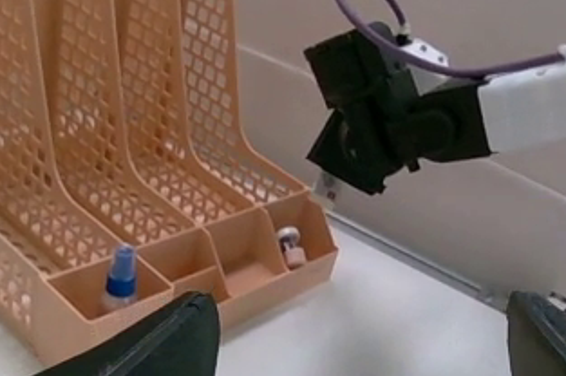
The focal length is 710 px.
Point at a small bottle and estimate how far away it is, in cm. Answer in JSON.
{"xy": [120, 293], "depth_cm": 56.3}
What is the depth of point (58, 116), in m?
0.771
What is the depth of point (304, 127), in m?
0.984
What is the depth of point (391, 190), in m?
0.965
